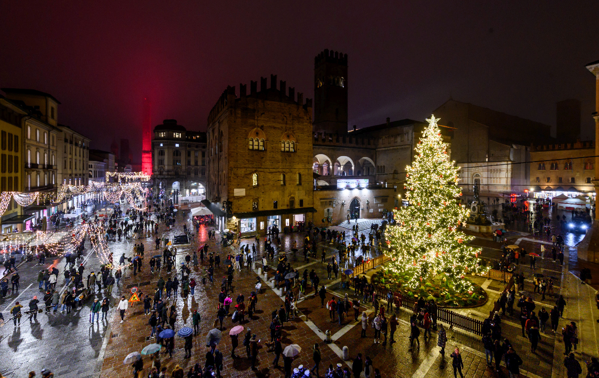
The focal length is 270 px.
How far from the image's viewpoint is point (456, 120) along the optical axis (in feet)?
184

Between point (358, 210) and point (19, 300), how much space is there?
34067 mm

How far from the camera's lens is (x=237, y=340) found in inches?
422

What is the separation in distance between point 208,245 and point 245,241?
3824mm

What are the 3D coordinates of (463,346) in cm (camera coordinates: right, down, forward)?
(666, 639, 1077)

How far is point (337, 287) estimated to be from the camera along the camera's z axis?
54.5 ft

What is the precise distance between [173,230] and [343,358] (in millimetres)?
27648

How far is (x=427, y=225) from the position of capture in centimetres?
1445

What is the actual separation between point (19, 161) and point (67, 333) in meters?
23.9

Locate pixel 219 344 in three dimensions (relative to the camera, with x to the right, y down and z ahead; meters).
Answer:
(-3.37, 6.54, 11.16)

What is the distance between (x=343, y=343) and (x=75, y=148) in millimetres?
59208

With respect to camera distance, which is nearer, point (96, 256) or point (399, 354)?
point (399, 354)

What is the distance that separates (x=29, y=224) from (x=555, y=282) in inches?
1826

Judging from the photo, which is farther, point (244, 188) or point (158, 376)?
point (244, 188)

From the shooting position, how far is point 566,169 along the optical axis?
44.2 meters

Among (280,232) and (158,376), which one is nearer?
(158,376)

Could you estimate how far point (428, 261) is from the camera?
14.3 metres

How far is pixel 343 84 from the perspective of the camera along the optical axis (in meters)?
52.2

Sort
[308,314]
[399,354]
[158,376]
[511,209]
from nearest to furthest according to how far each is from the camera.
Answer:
[158,376] < [399,354] < [308,314] < [511,209]

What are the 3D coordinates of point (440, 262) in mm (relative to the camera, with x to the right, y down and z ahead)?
(7534, 3921, 14227)

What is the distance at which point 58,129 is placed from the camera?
3684cm

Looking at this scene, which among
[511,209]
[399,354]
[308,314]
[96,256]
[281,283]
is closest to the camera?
[399,354]

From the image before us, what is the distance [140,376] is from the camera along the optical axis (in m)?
8.88
